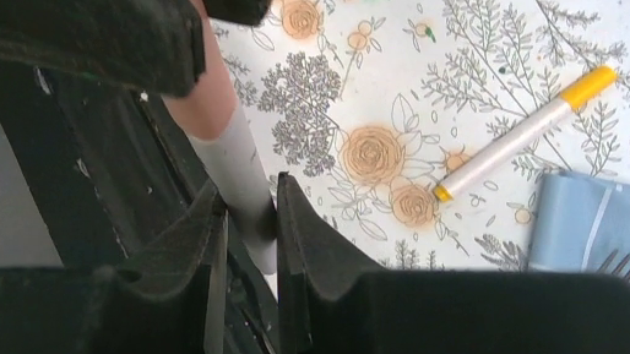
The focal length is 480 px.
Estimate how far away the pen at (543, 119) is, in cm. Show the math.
Physical span ~ 12.3 cm
Opposite edges: (438, 196), (612, 70)
Apparent span = sqrt((612 - 438)**2 + (196 - 70)**2) = 215 px
Depth = focal length * physical span / apparent span = 480 * 12.3 / 215 = 27.5 cm
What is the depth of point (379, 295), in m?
0.03
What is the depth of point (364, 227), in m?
0.32
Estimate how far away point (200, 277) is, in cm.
7.3
